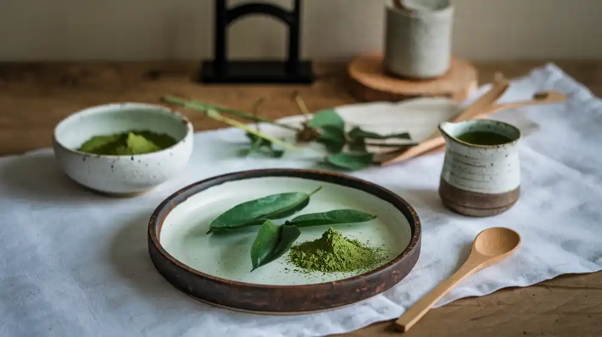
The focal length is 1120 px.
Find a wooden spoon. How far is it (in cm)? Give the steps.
Pixel: (460, 117)
Edges: (381, 164), (509, 82)
Span in pixels = √((509 − 381)² + (164 − 82)²) = 152 px
True span ≈ 15.0 cm
Distance = focal length × true span / span in pixels = 1120 × 15.0 / 152 = 110.5 cm
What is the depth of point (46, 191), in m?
1.04
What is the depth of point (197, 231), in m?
0.96
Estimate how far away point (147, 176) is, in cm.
99.5
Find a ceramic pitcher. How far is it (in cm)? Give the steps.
Pixel: (480, 167)
Edges: (478, 215), (481, 119)
Span in pixels = √((481 − 478)² + (215 − 119)²) = 96 px
True span ≈ 8.5 cm
Distance = focal length × true span / span in pixels = 1120 × 8.5 / 96 = 99.2 cm
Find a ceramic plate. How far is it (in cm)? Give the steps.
Pixel: (279, 278)
Edges: (151, 244), (418, 239)
Span in pixels = √((418 − 151)² + (244 − 239)²) = 267 px
True span ≈ 22.2 cm
Distance = focal length × true span / span in pixels = 1120 × 22.2 / 267 = 93.1 cm
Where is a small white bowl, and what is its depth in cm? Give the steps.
Pixel: (122, 165)
Edges: (55, 150), (192, 145)
Span in pixels = √((192 − 55)² + (150 − 145)²) = 137 px
True span ≈ 12.3 cm
Distance = focal length × true span / span in pixels = 1120 × 12.3 / 137 = 100.6 cm
